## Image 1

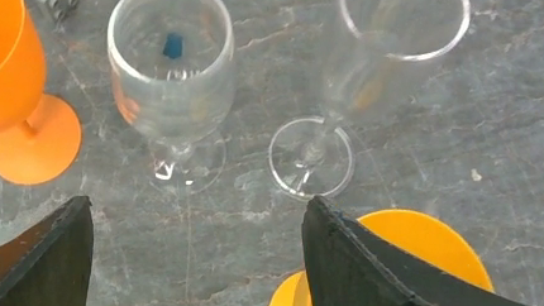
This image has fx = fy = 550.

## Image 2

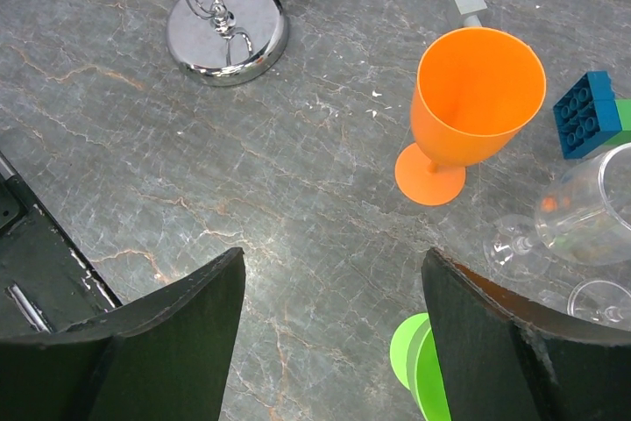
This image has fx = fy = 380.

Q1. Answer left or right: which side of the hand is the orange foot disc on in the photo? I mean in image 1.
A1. Left

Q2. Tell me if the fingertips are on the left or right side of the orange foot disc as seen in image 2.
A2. Left

